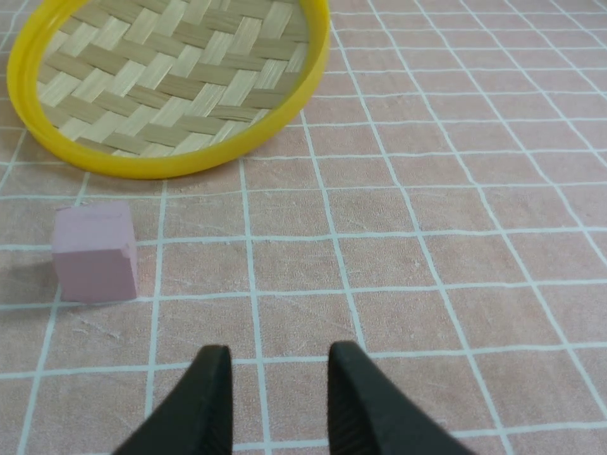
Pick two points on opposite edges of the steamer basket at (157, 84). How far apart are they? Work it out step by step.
Real span: about 21.0 cm
Edges: (9, 89), (314, 89)
Apparent span = 314 - 9 = 305 px
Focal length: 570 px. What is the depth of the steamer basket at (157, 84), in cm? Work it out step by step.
Depth = focal length * real span / apparent span = 570 * 21.0 / 305 = 39.2 cm
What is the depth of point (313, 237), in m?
0.316
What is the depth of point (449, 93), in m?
0.439
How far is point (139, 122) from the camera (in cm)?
38.4
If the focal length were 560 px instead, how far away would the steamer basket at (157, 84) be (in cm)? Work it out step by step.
Depth = focal length * real span / apparent span = 560 * 21.0 / 305 = 38.6 cm
